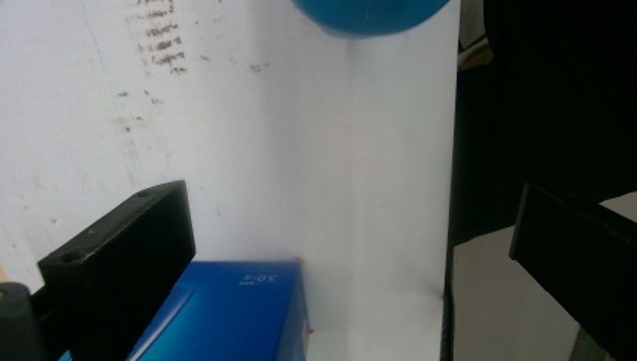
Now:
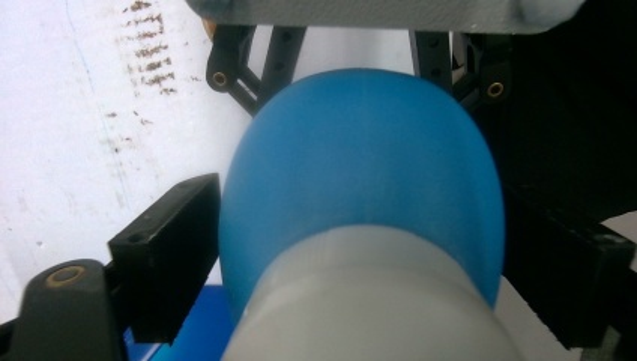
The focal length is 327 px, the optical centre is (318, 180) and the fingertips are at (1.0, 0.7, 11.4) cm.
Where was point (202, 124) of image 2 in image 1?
[212, 103]
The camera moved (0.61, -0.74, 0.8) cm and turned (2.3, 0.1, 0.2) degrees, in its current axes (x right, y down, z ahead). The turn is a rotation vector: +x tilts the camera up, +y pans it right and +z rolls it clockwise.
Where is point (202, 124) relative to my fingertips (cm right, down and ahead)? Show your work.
Same point in image 1: (212, 103)
Lens distortion: small
Without the rotation = (212, 103) rotated by (-2.3, -0.1, -0.2) degrees = (212, 117)
Disparity in x = 212 - 202 = 10 px
Pixels from centre = 212 - 318 = -106 px
Depth = (focal length × move right - pixels from centre × move ahead) / disparity = (327 × 0.61 - (-106) × 0.8) / 10 = (199.47 - (-84.8)) / 10 = 284.27 / 10 = 28.4 cm
Right of the camera ≈ -10.2 cm
Down from the camera ≈ -5.0 cm
From the fingertips = (right, down, depth) - fingertips = (-10.2, -5.0, 28.4) - (1.0, 0.7, 11.4) = (-11.2, -5.7, 17.0) cm
Between the fingers? no
